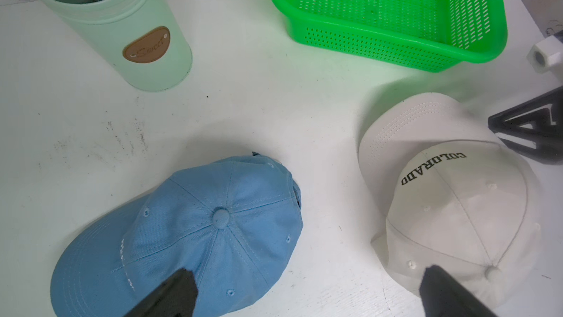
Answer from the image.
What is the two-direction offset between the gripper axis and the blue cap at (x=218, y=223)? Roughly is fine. 84 millimetres left, then 73 millimetres down
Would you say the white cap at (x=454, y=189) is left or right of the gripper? Right
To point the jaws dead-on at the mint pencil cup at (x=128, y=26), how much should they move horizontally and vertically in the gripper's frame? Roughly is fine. 192 millimetres left, then 77 millimetres up
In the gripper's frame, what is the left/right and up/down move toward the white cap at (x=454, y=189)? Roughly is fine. 147 millimetres right, then 61 millimetres down
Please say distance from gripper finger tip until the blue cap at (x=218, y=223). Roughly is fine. 151 millimetres
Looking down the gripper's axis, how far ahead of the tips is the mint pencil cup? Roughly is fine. 215 millimetres
